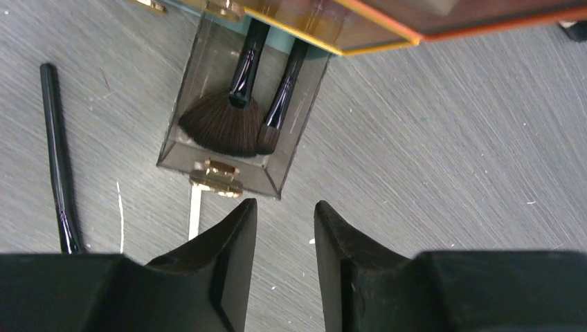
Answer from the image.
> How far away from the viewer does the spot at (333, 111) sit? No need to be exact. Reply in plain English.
Depth: 0.26 m.
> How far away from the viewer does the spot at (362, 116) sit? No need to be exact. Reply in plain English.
Depth: 0.27 m.
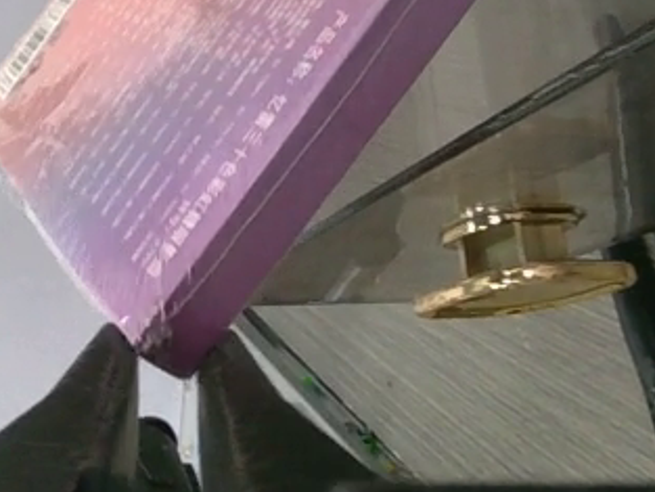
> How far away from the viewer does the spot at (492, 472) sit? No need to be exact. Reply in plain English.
Depth: 0.36 m.
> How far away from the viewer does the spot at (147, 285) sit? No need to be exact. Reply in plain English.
Depth: 0.13 m.
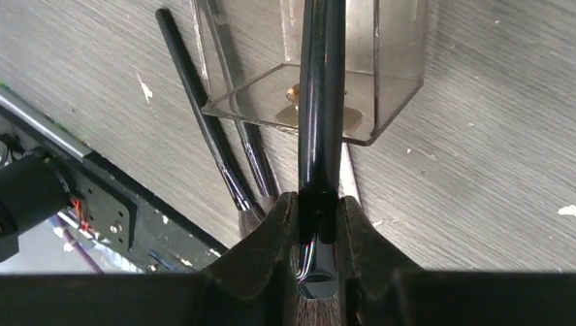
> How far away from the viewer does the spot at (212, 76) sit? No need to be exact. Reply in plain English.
Depth: 0.27 m.
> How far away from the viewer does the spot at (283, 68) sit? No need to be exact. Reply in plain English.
Depth: 0.23 m.
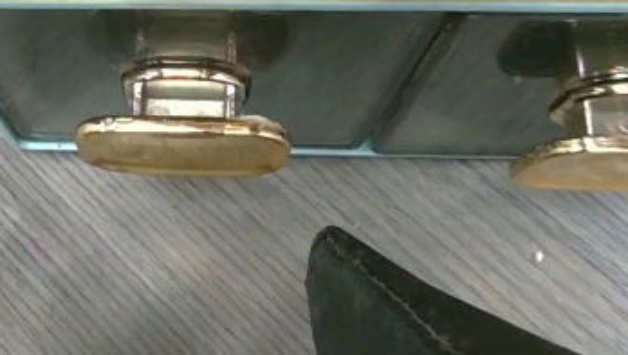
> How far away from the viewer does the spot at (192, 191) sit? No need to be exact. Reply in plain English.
Depth: 0.18 m.
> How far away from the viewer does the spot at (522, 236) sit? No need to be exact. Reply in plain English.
Depth: 0.19 m.
